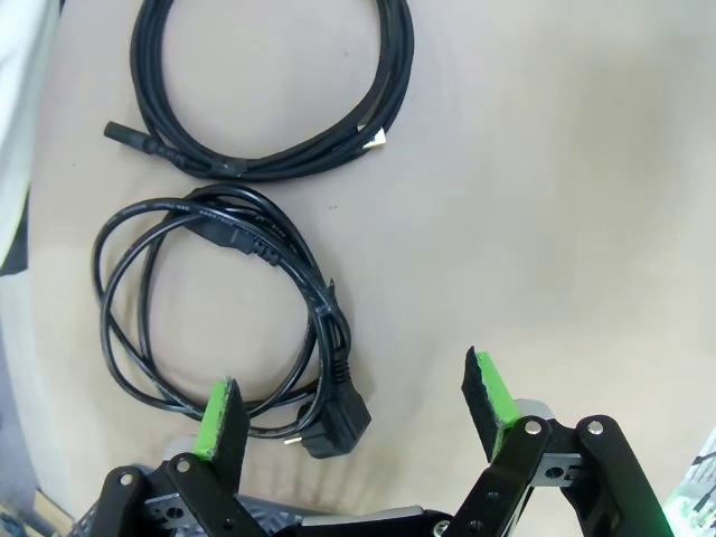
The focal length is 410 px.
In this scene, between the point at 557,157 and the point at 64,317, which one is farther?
the point at 64,317

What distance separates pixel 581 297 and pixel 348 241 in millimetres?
145

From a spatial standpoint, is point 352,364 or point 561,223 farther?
point 352,364

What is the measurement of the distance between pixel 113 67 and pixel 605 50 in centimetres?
30.1

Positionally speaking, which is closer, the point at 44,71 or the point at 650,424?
the point at 44,71

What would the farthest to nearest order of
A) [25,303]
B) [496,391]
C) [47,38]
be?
1. [25,303]
2. [47,38]
3. [496,391]

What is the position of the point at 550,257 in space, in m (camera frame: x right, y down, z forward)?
(0.111, -0.010, 0.218)

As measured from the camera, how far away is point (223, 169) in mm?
202

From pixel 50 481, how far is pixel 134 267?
30.1 centimetres

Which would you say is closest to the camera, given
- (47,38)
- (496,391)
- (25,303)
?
(496,391)

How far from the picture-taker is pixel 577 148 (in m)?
0.200

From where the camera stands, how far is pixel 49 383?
0.861ft

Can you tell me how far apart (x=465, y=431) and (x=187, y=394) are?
0.624ft

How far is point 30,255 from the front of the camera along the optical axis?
0.234m

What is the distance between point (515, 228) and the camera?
0.705ft

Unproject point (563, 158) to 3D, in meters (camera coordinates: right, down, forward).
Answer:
(0.115, -0.066, 0.203)

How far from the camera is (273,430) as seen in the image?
224 mm

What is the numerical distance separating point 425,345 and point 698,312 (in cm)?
21.0

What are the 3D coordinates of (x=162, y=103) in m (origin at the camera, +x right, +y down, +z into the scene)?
(-0.112, -0.097, 0.198)

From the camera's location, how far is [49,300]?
0.794ft

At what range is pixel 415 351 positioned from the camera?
0.776ft

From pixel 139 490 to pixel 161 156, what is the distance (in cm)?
19.1

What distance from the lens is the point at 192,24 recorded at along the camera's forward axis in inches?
7.52
